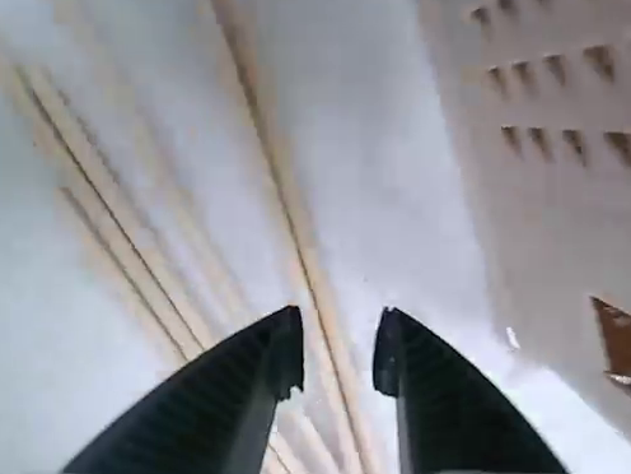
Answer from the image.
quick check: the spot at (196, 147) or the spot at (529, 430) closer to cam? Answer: The spot at (529, 430).
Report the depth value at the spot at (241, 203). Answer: Around 18.0 centimeters.
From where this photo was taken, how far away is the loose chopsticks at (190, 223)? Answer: Around 18.1 centimeters.
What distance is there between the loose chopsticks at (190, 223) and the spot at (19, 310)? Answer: Around 5.9 centimeters.
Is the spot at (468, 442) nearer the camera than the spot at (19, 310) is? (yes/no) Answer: Yes.
